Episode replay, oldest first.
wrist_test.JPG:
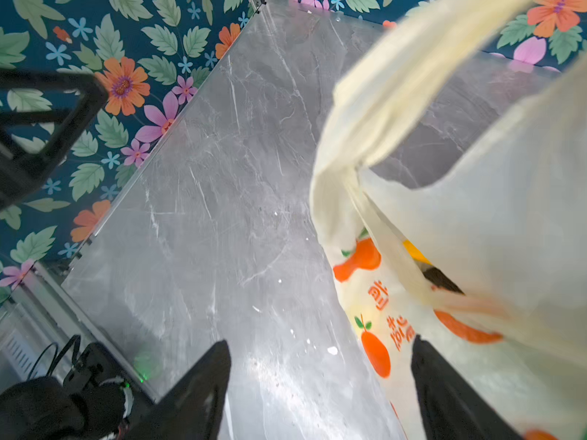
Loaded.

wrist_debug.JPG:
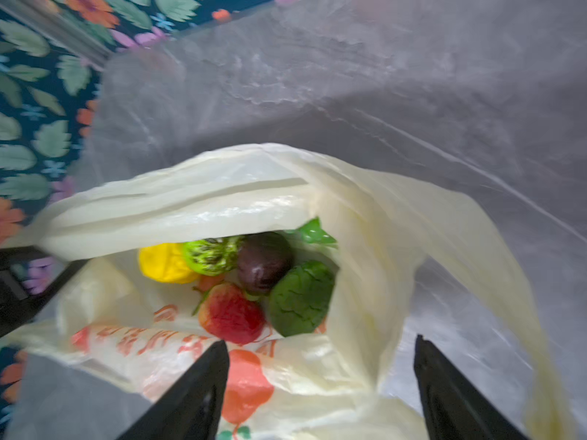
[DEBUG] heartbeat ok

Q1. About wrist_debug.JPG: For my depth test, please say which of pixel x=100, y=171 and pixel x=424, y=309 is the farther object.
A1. That's pixel x=100, y=171.

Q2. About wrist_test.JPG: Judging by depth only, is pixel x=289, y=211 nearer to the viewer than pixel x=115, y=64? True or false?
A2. True

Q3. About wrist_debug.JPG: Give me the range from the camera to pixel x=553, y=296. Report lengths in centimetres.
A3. Pixel x=553, y=296 sits about 17.3 cm away.

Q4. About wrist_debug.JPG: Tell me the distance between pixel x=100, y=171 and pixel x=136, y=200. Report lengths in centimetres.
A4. ~35.8 cm

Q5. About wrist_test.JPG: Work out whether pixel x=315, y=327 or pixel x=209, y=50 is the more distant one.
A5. Farther: pixel x=209, y=50

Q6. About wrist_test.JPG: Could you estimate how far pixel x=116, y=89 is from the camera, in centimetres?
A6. Somewhere near 51.2 cm.

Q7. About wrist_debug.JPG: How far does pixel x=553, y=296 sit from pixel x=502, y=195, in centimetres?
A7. approx 8.2 cm

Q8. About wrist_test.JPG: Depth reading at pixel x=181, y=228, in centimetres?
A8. Maybe 47.3 cm.

